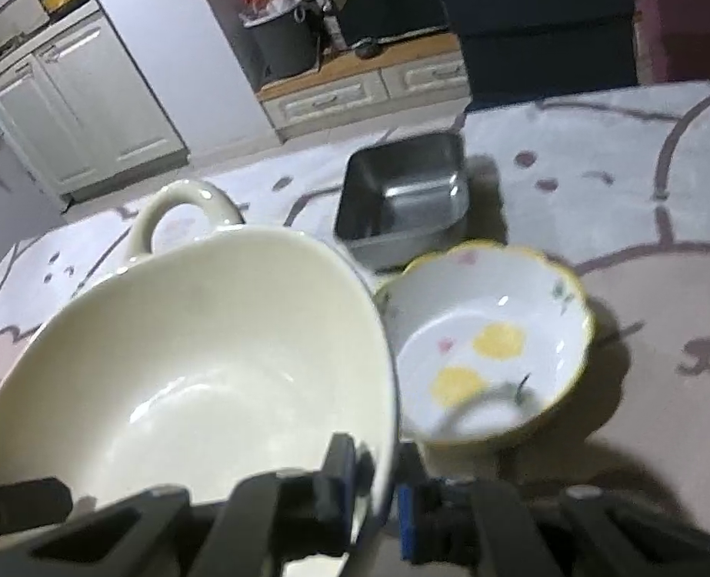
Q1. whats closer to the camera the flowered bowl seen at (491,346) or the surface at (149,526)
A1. the surface at (149,526)

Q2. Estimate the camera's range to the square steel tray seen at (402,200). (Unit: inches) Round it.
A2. roughly 20 inches

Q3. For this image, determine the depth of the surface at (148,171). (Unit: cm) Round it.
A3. roughly 265 centimeters

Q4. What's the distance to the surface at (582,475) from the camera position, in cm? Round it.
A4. roughly 29 centimeters

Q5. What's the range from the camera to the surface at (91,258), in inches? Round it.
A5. roughly 27 inches

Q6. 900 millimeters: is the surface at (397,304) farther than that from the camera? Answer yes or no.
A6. no

